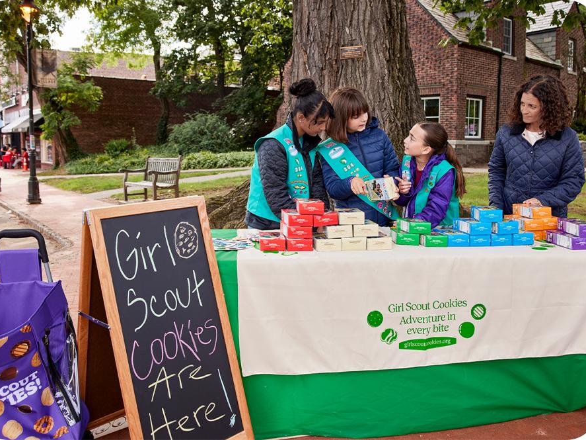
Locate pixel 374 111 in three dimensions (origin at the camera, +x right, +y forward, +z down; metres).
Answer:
(0.82, 5.17, -1.10)

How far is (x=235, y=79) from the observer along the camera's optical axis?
98.2 feet

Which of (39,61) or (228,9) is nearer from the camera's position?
(39,61)

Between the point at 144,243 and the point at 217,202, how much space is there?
5.30 metres

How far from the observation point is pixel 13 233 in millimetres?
2625

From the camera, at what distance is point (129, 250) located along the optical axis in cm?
242

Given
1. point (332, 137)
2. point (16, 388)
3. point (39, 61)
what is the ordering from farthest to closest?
1. point (39, 61)
2. point (332, 137)
3. point (16, 388)

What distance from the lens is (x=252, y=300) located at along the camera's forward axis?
2715 mm

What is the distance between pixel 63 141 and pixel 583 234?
28.8m

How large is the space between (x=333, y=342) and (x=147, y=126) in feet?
103

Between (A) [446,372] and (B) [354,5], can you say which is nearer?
(A) [446,372]

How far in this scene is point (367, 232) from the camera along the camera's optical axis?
296 centimetres

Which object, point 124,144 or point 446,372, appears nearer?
point 446,372

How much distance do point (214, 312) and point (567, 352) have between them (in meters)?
2.10

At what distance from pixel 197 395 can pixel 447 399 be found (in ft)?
4.79

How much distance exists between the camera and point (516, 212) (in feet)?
11.7

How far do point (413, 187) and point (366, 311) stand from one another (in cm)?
112

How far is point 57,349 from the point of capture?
246cm

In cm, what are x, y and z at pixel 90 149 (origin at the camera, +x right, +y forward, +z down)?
(-1182, 2964, -409)

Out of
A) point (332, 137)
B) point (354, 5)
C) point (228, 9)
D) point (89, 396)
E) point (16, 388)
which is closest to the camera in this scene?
point (16, 388)

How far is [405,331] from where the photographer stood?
2.84m

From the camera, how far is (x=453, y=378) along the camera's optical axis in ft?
9.72

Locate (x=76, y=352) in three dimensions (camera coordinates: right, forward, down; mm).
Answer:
(-1140, 2665, 698)
